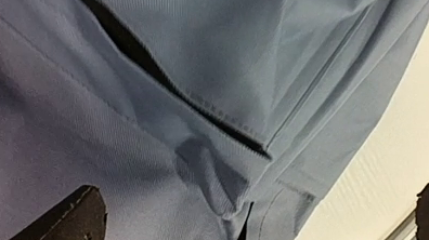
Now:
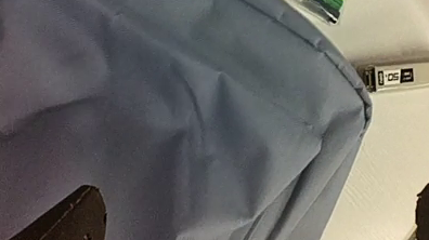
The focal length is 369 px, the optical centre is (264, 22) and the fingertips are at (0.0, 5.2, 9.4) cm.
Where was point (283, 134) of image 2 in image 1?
out of view
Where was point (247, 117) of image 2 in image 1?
out of view
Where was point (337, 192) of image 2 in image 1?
[411, 46]
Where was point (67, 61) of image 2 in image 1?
out of view
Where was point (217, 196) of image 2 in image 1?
out of view
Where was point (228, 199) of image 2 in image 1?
out of view
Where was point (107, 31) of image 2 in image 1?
out of view
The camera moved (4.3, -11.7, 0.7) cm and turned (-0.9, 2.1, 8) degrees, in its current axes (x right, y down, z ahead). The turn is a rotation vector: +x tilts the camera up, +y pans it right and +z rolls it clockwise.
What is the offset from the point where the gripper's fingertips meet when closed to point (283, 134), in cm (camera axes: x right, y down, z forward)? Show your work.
Same point in image 1: out of view, so can't triangulate
Depth ≈ 19.1 cm
Right of the camera ≈ 1.0 cm
Down from the camera ≈ 6.0 cm
Offset = (right, down, depth) − fingertips = (1.0, 6.0, 19.1) − (0.0, 5.2, 9.4) = (1.0, 0.8, 9.7) cm
Would closing now pinch that exact spot? no
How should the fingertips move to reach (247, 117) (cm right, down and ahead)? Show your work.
Same point in image 1: out of view, so can't triangulate
Depth ≈ 19.0 cm
Right of the camera = (x − centre x) × depth ÷ focal length = (247 − 264) × 19.0 ÷ 369 = -0.9 cm
Down from the camera = (y − centre y) × depth ÷ focal length = (117 − 22) × 19.0 ÷ 369 = 4.9 cm
Offset = (right, down, depth) − fingertips = (-0.9, 4.9, 19.0) − (0.0, 5.2, 9.4) = (-0.9, -0.3, 9.6) cm
Would closing now pinch that exact spot? no
